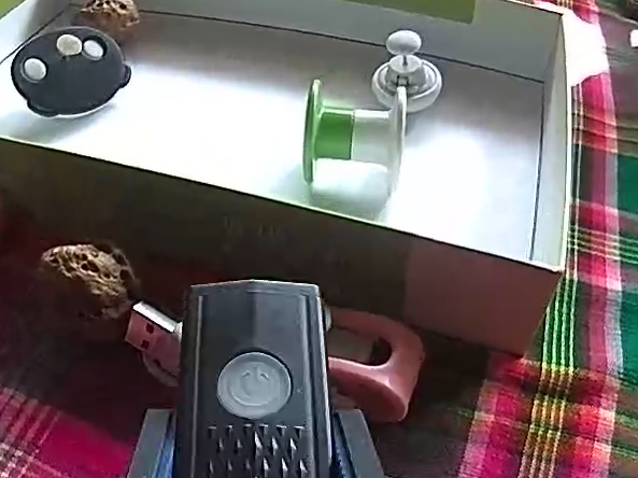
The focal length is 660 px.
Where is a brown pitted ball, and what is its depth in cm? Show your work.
Position in the image: (91, 283)
Edges: (88, 243), (88, 337)
Apparent size = 337 − 243 = 94 px
Physical size ≈ 2.4 cm
Distance = focal length × physical size / apparent size = 660 × 2.4 / 94 = 16.9 cm
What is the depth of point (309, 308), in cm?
12.4
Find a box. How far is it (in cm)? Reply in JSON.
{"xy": [493, 258], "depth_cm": 14.8}
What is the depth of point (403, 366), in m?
0.151
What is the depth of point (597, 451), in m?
0.149
